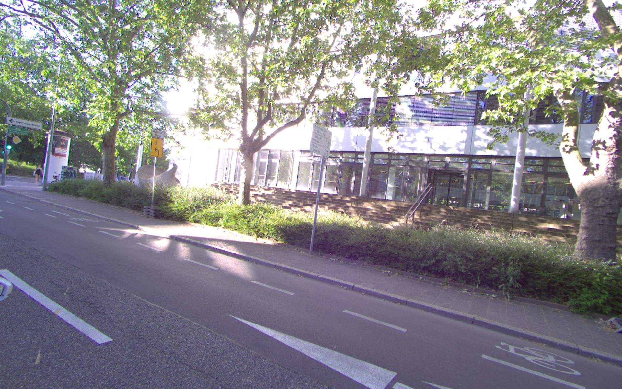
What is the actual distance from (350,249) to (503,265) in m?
3.69

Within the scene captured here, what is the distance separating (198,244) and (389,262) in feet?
17.6

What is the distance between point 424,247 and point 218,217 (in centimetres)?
727

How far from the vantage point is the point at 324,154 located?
9.18 m

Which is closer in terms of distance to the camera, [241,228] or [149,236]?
[149,236]

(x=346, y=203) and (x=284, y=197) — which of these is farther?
(x=284, y=197)

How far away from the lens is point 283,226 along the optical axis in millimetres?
10216

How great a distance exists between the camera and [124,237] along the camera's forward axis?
8777 mm

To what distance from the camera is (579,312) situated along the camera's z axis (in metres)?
6.15

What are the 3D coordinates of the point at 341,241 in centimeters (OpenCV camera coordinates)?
(84, 104, 919)

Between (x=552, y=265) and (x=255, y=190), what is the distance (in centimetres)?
1745

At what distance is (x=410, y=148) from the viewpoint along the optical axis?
21.0 meters

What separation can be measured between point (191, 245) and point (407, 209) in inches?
429

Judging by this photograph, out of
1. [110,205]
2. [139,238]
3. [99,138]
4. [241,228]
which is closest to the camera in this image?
[139,238]

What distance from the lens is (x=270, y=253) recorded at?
893 centimetres

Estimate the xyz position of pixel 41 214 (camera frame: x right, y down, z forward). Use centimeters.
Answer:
(-948, 36, 1119)

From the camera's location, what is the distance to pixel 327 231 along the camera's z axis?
9539 millimetres

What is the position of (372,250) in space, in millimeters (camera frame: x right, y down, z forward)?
(1622, 1231, 8630)

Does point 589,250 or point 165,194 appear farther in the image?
point 165,194

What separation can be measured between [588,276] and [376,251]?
4384mm

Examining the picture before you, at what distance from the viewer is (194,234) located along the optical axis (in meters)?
10.3

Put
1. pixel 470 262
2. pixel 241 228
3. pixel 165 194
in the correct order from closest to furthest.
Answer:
pixel 470 262
pixel 241 228
pixel 165 194

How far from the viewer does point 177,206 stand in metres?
12.7
